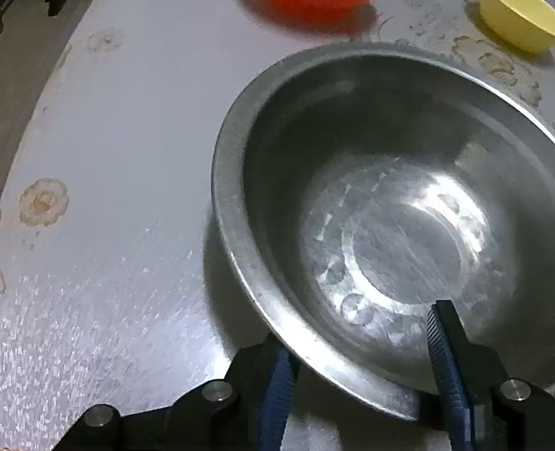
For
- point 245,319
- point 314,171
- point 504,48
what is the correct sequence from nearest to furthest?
1. point 245,319
2. point 314,171
3. point 504,48

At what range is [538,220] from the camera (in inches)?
6.70

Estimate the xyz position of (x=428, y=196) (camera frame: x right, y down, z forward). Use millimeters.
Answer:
(74, -14, 192)

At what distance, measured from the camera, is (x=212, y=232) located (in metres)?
0.18

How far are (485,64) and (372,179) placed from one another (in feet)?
0.65

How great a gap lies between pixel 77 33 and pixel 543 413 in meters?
0.30

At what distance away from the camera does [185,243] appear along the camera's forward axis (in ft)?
0.56

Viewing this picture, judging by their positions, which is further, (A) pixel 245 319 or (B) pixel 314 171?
(B) pixel 314 171

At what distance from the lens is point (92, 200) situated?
172mm

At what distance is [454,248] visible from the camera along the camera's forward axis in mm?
181

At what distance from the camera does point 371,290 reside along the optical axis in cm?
16.6

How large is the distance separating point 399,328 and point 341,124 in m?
0.10

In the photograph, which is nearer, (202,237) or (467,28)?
(202,237)

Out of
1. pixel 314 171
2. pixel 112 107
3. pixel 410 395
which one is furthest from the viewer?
pixel 112 107

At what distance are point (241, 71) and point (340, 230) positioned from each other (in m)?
0.12

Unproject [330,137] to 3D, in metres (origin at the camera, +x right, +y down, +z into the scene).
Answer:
(0.024, -0.040, 0.182)

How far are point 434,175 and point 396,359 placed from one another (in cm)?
9.8

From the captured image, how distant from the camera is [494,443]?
62 mm

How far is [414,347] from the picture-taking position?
15.1cm

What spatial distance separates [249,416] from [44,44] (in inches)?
70.67

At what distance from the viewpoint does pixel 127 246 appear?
16.5 centimetres

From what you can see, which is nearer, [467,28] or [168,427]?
[168,427]

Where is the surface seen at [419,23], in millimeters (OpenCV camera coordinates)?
(116, -174, 303)
